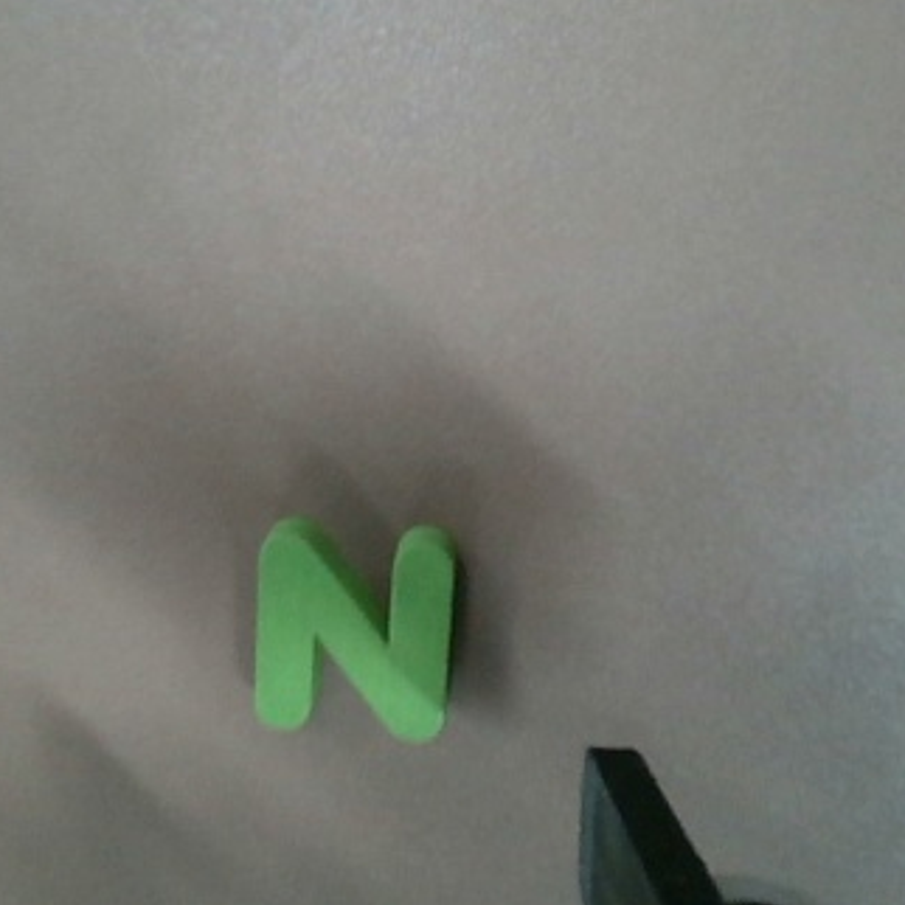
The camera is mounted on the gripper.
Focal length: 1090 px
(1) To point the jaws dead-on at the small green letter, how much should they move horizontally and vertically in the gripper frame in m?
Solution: right: 0.008, then up: 0.029
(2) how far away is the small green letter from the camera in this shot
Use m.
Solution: 0.165
